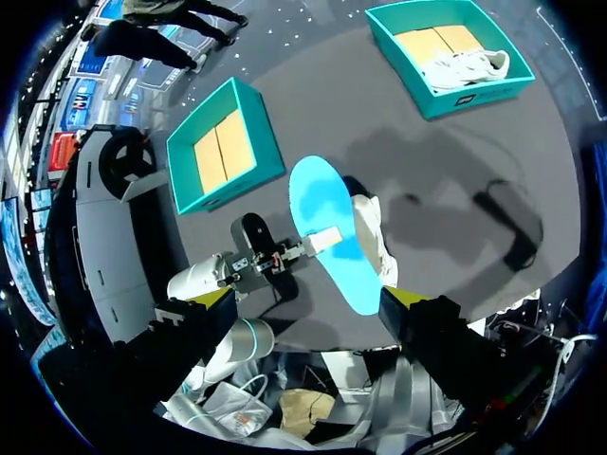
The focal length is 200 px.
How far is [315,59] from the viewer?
18.78 inches

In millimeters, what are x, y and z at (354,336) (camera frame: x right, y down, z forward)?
(147, 377, 548)

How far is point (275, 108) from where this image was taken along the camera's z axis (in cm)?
55.0

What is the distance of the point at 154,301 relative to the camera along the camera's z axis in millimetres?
1770

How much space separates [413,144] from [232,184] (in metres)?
0.474

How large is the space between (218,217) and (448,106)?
789mm

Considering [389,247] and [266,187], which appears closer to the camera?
[389,247]

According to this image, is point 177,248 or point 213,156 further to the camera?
point 177,248

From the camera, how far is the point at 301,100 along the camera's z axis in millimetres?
517

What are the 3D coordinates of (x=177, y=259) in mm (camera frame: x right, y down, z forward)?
(-1504, 472, 1948)

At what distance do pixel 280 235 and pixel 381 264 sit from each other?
315 mm

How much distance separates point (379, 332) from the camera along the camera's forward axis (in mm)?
515

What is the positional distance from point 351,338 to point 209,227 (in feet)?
2.148

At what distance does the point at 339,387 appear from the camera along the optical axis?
2.803 ft

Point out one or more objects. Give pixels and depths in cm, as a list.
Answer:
- insole (321, 196): 28.3 cm
- shoe (372, 237): 41.4 cm

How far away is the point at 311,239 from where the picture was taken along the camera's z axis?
0.847 ft

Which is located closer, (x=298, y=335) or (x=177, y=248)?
(x=298, y=335)

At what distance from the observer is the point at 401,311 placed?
0.262ft
